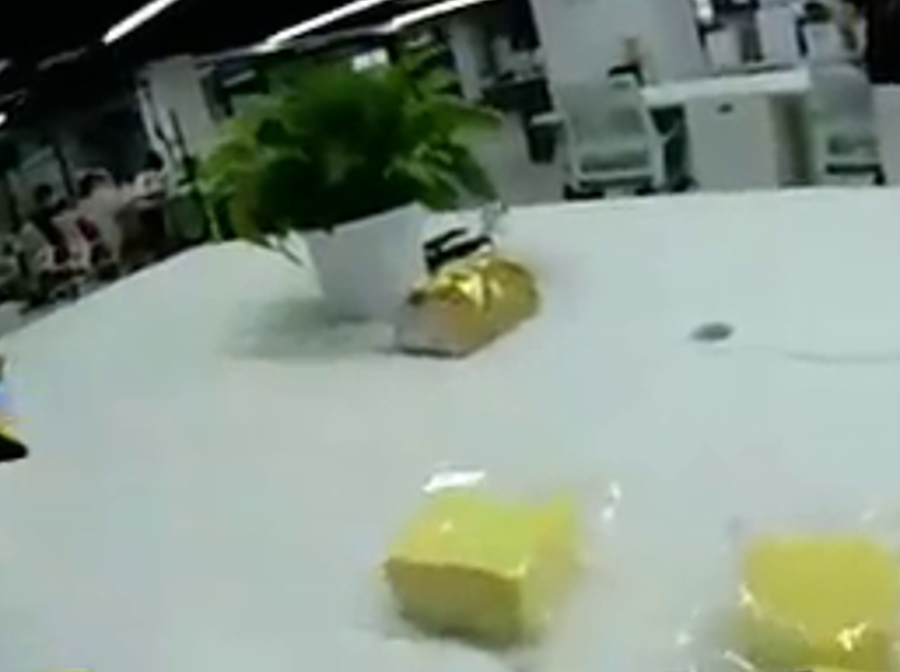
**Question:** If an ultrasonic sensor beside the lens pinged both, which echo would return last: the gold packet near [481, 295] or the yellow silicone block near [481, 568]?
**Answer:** the gold packet

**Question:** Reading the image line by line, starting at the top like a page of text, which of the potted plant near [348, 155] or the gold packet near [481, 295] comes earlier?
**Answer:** the potted plant

